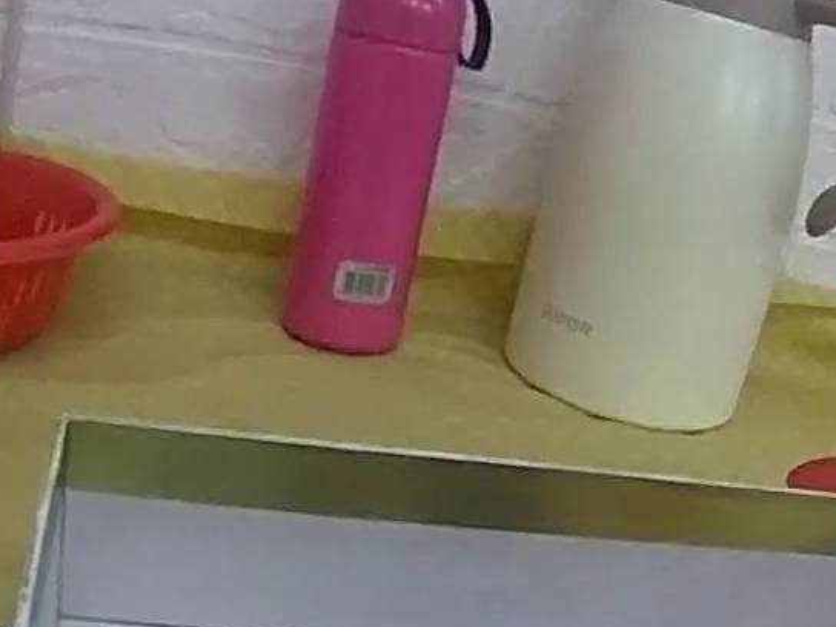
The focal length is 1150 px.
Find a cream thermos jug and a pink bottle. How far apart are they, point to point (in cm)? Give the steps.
Cream thermos jug: at (675, 180), depth ≈ 53.0 cm
Pink bottle: at (394, 42), depth ≈ 51.8 cm
Difference across the image ≈ 14.8 cm
Depth difference = 53.0 − 51.8 = 1.2 cm
Total distance = √(difference across the image² + depth difference²) = √(14.8² + 1.2²) = 14.8 cm
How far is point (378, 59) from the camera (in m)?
0.521
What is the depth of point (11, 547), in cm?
35.8
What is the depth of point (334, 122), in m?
0.539
